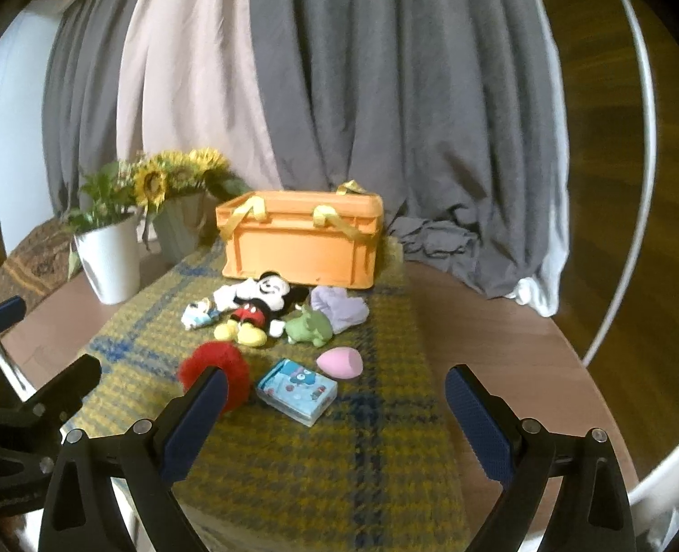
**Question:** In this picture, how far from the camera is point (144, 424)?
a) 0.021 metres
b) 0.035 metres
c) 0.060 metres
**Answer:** c

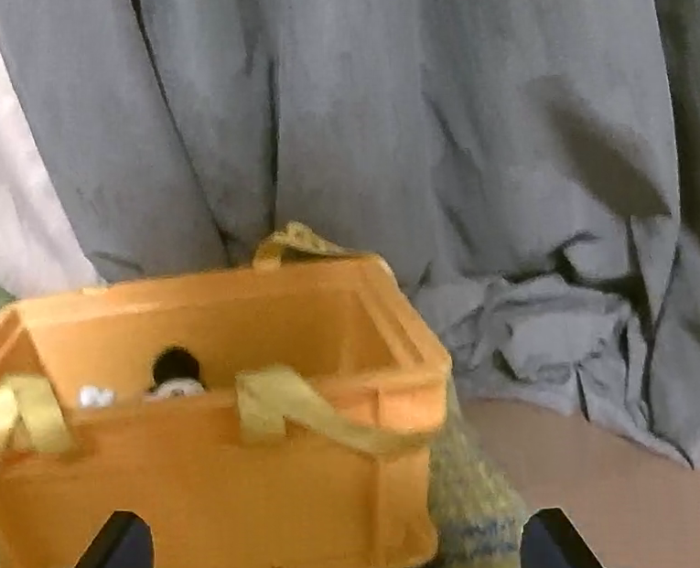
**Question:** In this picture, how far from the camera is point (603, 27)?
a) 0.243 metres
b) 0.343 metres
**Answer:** b

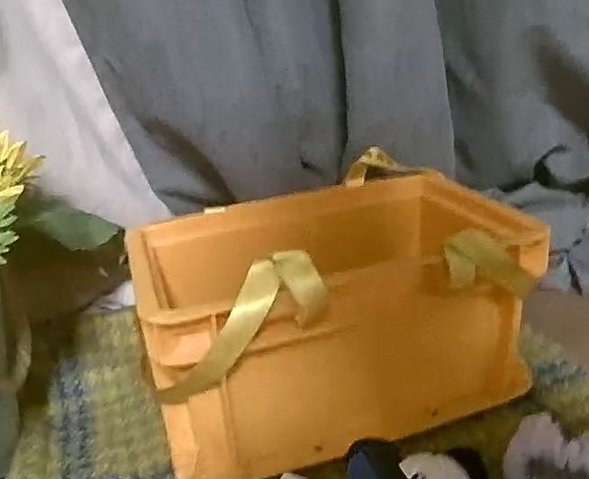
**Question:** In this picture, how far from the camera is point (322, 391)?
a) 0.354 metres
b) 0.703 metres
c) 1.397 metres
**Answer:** a

